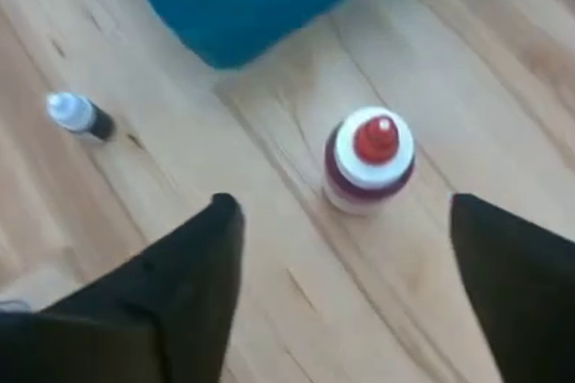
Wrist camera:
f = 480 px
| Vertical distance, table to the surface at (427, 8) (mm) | 0 |
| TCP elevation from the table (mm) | 146 |
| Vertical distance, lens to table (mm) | 256 |
